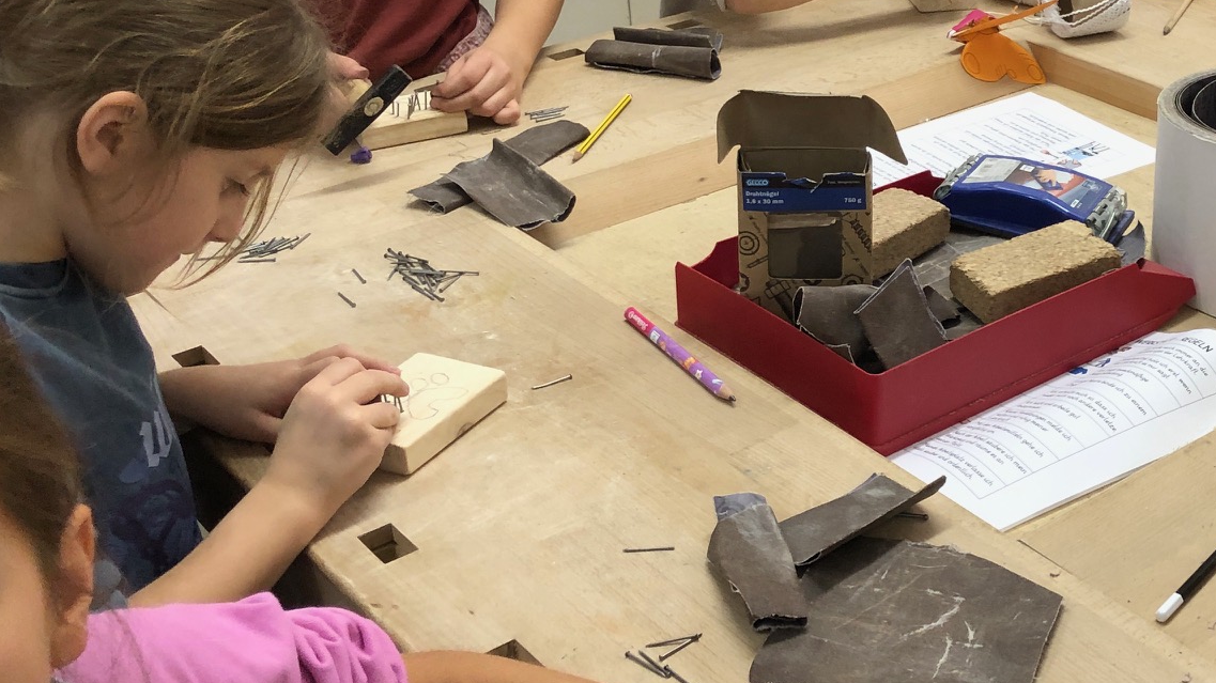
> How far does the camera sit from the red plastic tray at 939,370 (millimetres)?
Its depth is about 1463 millimetres.
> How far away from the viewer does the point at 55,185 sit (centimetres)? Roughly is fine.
Approximately 131 centimetres.
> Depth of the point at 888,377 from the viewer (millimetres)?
Around 1429 millimetres.
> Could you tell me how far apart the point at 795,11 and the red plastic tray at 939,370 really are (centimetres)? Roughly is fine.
Roughly 78 centimetres in a straight line.
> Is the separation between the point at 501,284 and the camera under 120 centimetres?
no
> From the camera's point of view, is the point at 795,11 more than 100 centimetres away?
yes
